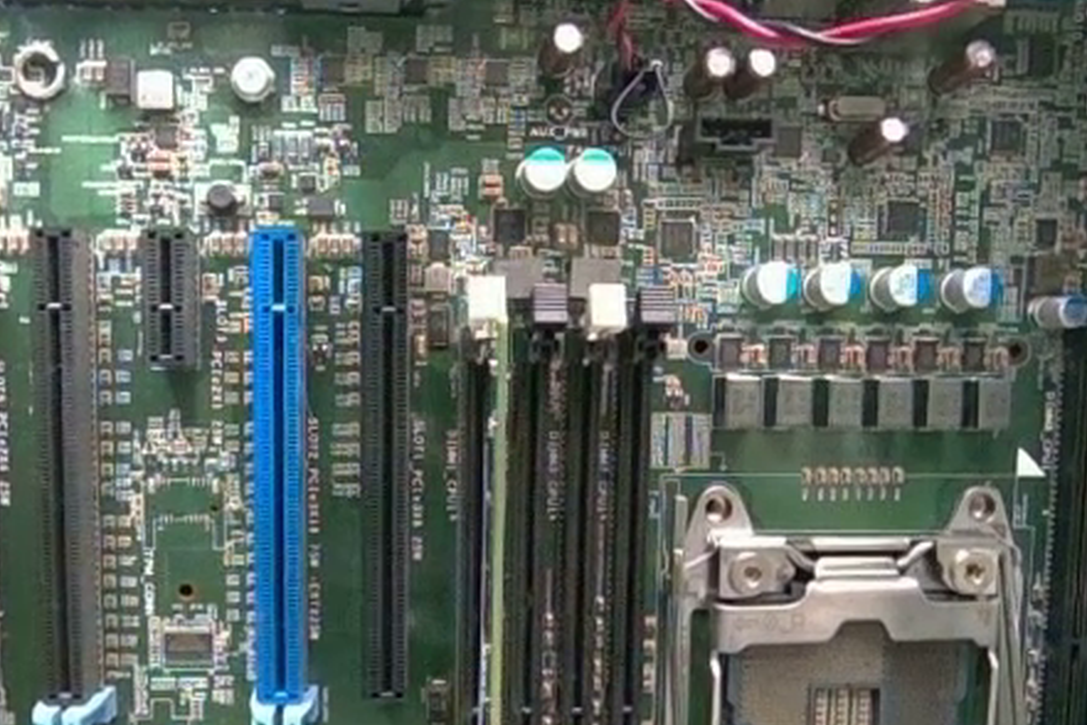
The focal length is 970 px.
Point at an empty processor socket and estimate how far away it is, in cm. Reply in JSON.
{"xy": [849, 723], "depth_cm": 20.3}
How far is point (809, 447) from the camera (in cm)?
19.9
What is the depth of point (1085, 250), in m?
0.199
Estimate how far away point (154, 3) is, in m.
0.183
